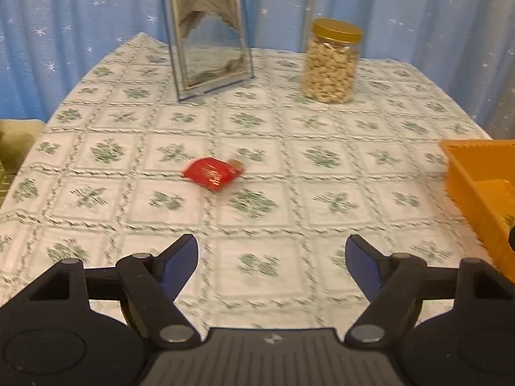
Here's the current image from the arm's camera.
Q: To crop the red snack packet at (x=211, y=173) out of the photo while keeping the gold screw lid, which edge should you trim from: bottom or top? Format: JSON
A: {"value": "bottom"}
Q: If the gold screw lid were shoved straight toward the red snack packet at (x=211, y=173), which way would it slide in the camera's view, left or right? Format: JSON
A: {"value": "left"}
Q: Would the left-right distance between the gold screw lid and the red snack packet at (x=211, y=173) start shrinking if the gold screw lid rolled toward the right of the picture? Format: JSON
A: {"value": "no"}
